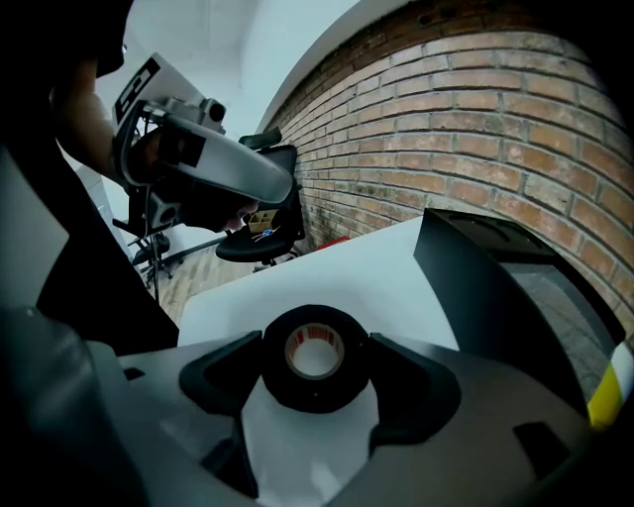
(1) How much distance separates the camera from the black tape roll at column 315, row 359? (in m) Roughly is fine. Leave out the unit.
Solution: 0.10
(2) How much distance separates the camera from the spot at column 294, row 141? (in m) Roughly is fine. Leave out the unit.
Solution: 0.94
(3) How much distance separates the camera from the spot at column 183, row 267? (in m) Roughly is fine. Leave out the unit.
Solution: 1.64
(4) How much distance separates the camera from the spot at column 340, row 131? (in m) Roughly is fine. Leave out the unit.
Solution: 0.56
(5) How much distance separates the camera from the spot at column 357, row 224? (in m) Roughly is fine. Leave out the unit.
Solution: 0.70
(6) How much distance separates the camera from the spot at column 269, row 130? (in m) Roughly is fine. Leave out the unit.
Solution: 1.30
